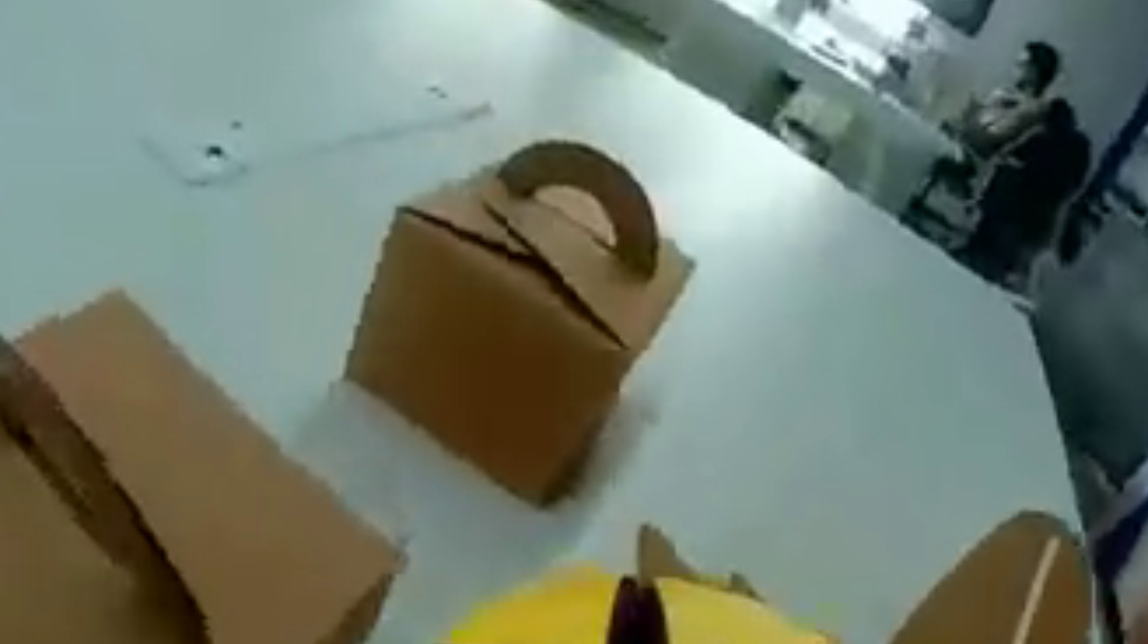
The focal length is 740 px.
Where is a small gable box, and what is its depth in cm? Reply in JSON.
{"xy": [516, 306], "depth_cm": 24.4}
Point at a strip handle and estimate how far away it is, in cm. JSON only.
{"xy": [103, 491], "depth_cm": 8.7}
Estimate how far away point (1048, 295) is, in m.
1.580
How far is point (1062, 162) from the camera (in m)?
3.239
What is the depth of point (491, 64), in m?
0.681
